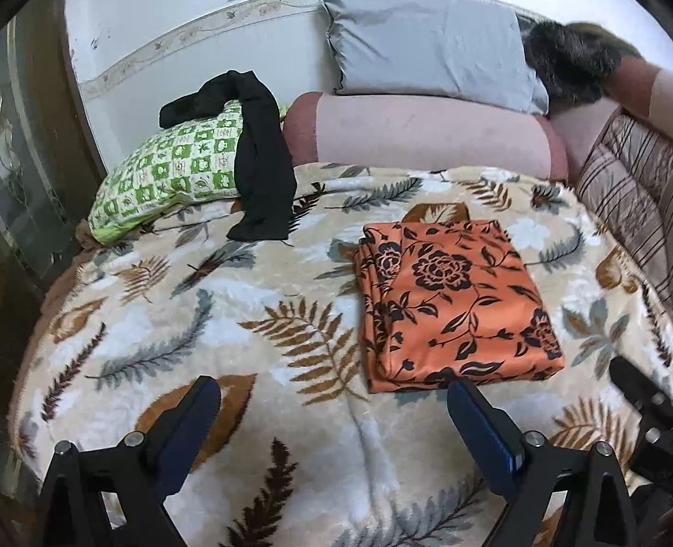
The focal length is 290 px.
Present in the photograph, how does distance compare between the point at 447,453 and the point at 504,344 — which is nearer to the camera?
the point at 447,453

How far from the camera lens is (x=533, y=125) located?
57.6cm

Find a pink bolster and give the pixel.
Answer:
(427, 132)

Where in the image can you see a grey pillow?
[427, 44]

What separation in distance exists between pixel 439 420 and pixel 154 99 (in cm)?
122.4

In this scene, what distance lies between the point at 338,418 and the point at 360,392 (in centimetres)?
3.7

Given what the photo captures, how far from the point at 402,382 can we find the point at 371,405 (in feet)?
0.144

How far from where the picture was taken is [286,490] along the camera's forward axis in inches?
7.96

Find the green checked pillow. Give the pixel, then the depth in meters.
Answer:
(161, 179), 0.499 meters

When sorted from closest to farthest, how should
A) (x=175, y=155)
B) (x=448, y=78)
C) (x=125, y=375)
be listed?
(x=125, y=375) < (x=175, y=155) < (x=448, y=78)

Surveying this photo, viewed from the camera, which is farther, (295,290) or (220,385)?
(295,290)

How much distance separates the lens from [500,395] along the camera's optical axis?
25.7 cm

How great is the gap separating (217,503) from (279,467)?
0.249ft

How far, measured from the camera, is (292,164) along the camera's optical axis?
2.144 feet

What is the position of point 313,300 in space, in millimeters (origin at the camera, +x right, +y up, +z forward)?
(-31, -35, 380)

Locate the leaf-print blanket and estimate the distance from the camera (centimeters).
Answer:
(194, 351), 32.1 centimeters

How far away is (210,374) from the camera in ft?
0.974

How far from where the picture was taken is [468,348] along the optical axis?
0.835 feet

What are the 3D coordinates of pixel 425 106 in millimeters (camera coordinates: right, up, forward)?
(224, 425, 611)

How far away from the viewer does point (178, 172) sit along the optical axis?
50.1cm

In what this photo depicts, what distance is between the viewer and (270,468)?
218 mm
